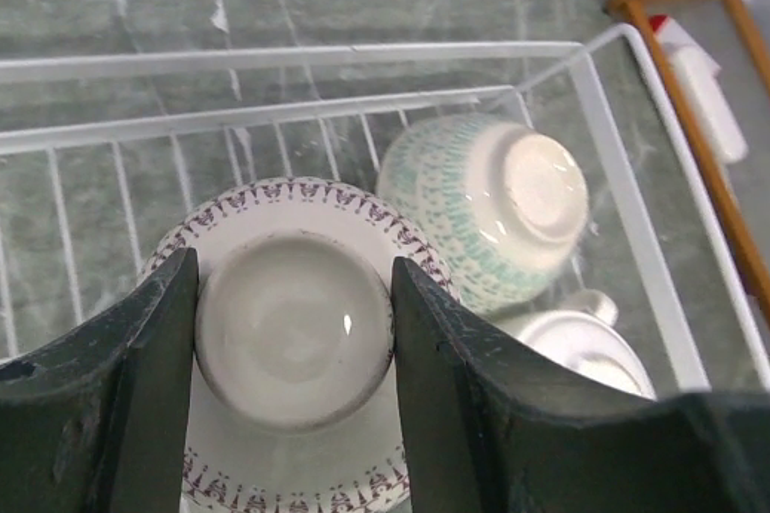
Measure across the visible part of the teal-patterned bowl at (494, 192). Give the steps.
Real size: about 9.8 cm
Opposite edges: (431, 120), (554, 276)
Size in the image = sqrt((554 - 431)^2 + (276 - 120)^2) = 199 px
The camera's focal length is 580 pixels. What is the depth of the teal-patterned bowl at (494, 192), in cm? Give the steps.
Distance = focal length * real size / size in the image = 580 * 9.8 / 199 = 28.6 cm
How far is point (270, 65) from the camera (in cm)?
23.9
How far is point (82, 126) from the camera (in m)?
0.243
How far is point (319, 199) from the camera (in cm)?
16.9
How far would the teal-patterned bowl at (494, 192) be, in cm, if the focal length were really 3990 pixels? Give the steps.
Distance = focal length * real size / size in the image = 3990 * 9.8 / 199 = 196.5 cm
